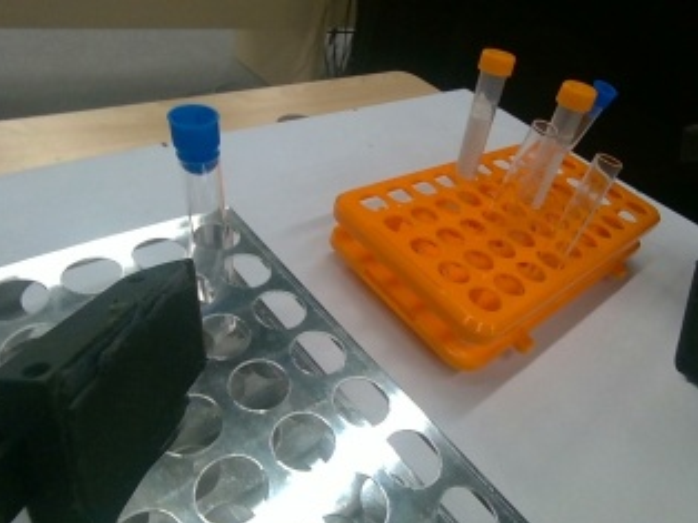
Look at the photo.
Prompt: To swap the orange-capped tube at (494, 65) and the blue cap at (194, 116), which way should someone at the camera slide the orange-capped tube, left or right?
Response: Left

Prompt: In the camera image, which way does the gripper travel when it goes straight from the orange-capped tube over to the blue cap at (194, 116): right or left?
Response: Left

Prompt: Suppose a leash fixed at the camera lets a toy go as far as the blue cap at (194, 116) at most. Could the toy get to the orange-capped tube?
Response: No

